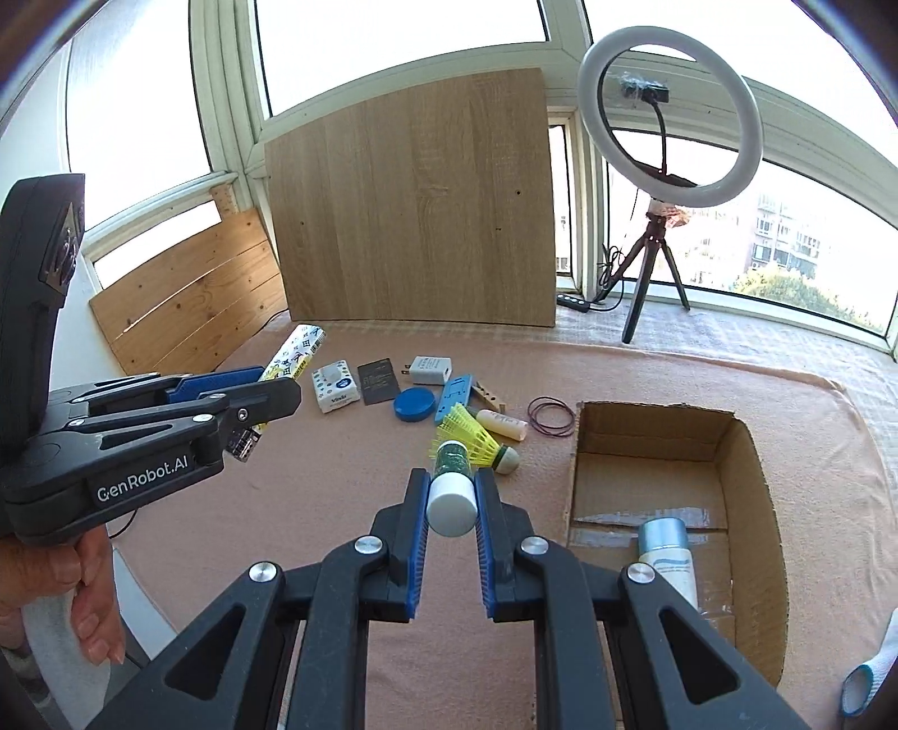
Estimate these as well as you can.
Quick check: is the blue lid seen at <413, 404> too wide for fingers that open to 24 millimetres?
Yep

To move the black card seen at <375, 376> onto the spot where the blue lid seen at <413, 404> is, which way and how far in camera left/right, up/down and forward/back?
Right by 61 millimetres, down by 35 millimetres, back by 75 millimetres

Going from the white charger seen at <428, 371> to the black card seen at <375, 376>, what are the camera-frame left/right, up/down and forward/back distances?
Left by 77 millimetres, down by 4 millimetres, forward by 44 millimetres

